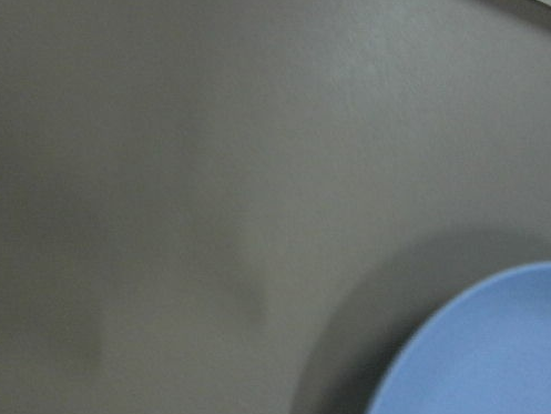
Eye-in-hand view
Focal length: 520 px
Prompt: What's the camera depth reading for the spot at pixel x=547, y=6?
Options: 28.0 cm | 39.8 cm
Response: 28.0 cm

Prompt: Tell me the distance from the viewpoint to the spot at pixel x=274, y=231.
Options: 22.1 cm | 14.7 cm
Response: 22.1 cm

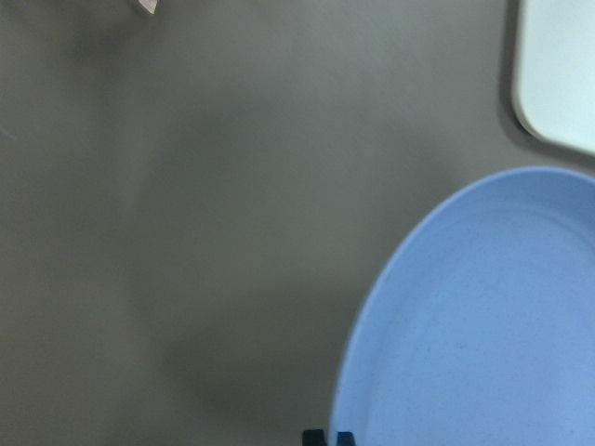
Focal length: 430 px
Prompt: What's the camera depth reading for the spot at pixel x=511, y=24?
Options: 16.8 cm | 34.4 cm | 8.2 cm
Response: 34.4 cm

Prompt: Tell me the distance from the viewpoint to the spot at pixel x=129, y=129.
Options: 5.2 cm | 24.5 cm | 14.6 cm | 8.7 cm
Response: 24.5 cm

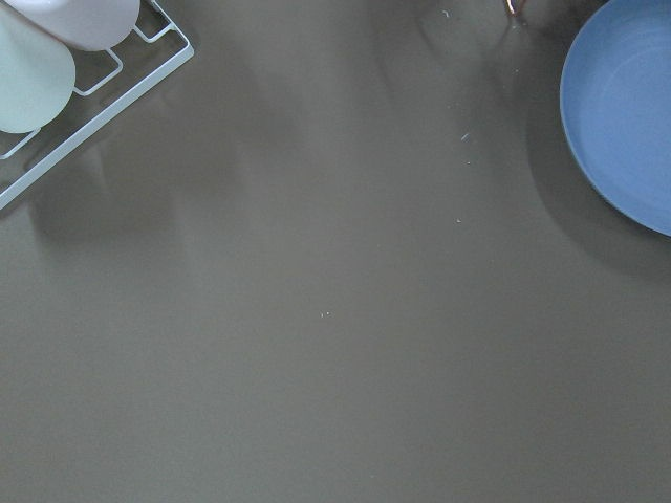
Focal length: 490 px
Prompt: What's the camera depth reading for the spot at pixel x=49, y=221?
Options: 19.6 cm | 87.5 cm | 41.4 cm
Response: 41.4 cm

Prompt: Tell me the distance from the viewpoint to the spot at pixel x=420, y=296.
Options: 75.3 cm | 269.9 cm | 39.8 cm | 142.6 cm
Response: 39.8 cm

